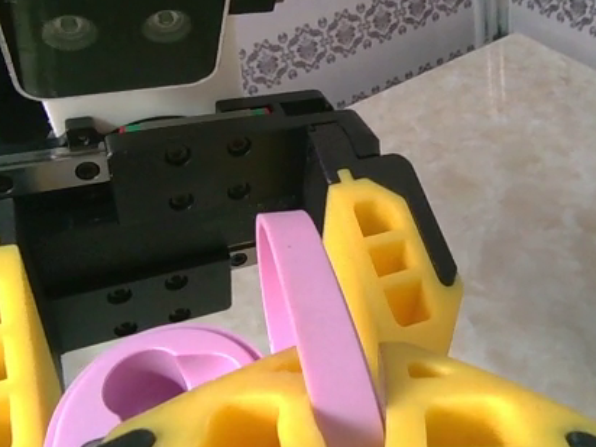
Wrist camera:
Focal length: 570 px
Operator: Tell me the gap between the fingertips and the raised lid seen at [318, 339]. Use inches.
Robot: 1.0 inches.
